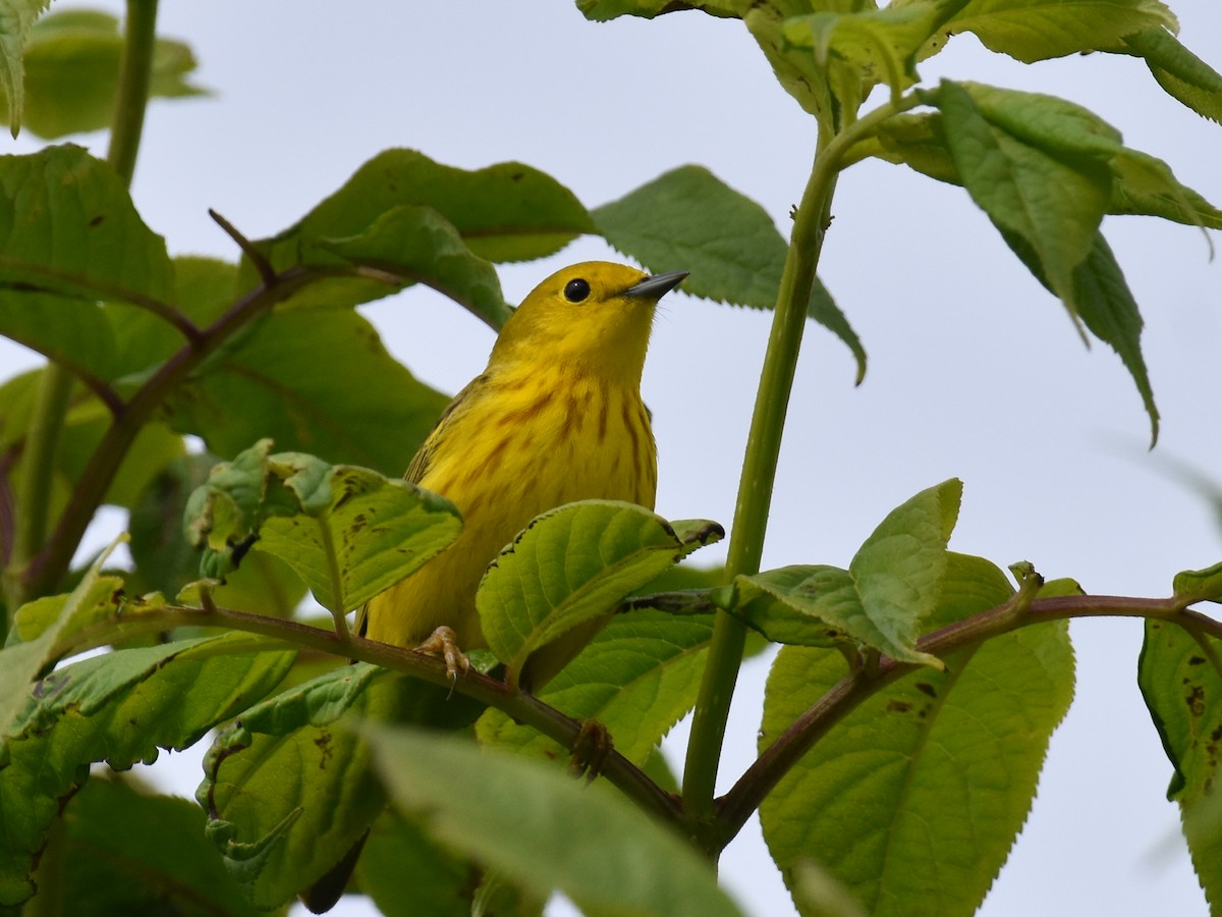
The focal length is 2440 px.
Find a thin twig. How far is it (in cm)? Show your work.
Location: (246, 250)
Edge pixels: (209, 207), (275, 281)
Size in the image = √((275 - 209)² + (281 - 207)²) = 99 px
Physical size ≈ 1.7 cm
Depth = focal length × physical size / size in the image = 2440 × 1.7 / 99 = 41.9 cm
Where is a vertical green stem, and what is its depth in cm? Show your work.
Location: (769, 456)
Edge pixels: (708, 848), (848, 126)
Size in the image = √((848 - 708)² + (848 - 126)²) = 735 px
Physical size ≈ 9.5 cm
Depth = focal length × physical size / size in the image = 2440 × 9.5 / 735 = 31.5 cm
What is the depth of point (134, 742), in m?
0.326
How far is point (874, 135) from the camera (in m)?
0.307
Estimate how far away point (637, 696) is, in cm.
35.8
